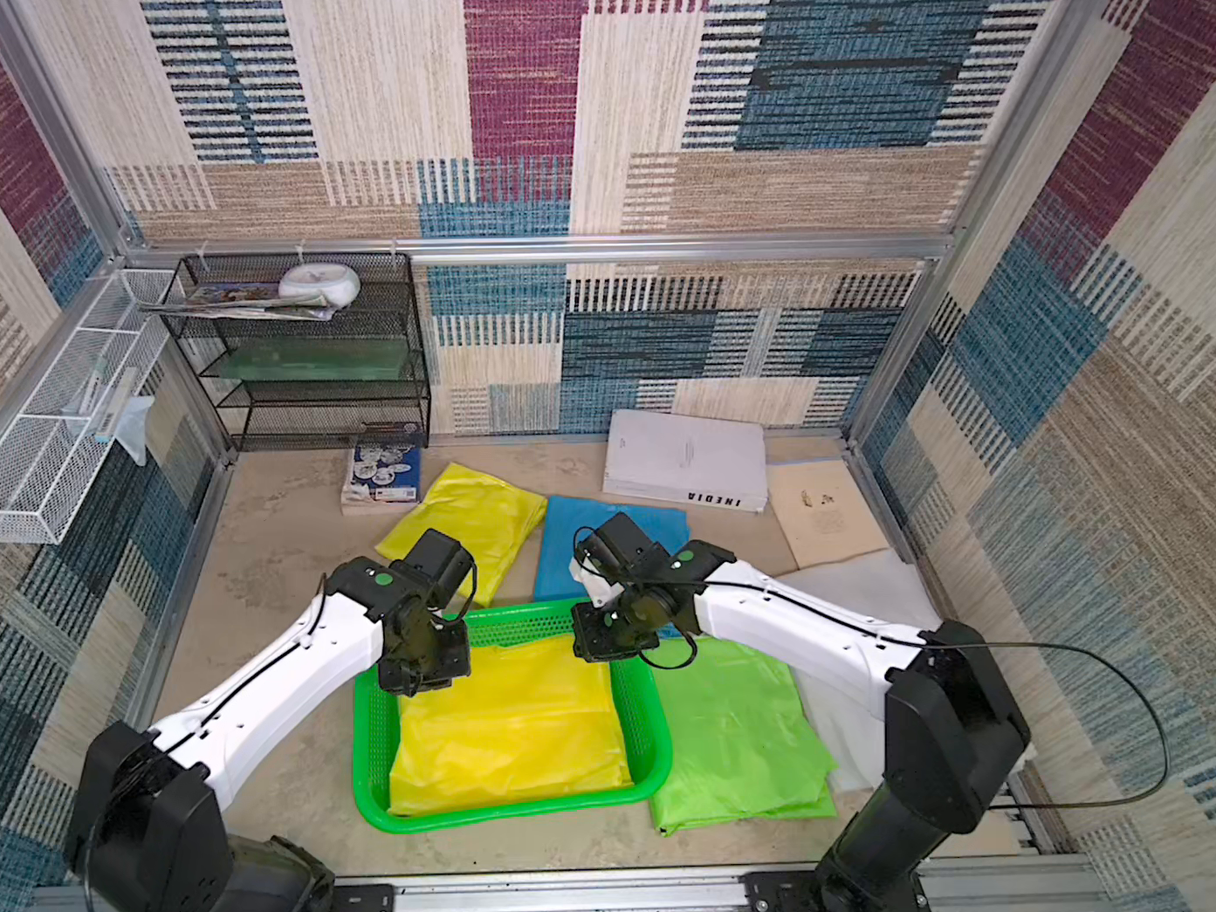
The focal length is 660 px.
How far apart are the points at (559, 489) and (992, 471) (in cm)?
63.5
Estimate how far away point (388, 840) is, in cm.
80.6
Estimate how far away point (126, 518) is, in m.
0.967
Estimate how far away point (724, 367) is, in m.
1.166
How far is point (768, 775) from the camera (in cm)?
83.3
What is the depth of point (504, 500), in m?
1.102
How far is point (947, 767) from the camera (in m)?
0.449
